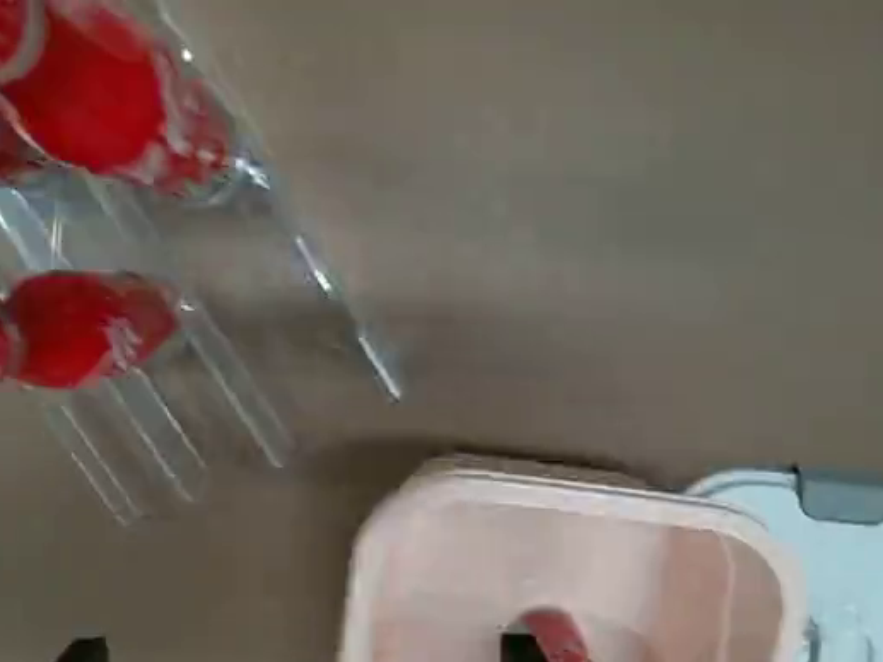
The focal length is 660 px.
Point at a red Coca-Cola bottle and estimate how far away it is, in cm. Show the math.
Position in the image: (65, 330)
Endpoints: (25, 282), (54, 386)
Size in the image = √((54 − 25)² + (386 − 282)²) = 108 px
True size ≈ 4.4 cm
Depth = focal length × true size ÷ size in the image = 660 × 4.4 ÷ 108 = 26.9 cm
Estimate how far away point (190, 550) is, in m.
0.517
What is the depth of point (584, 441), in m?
0.474
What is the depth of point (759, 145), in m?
0.426
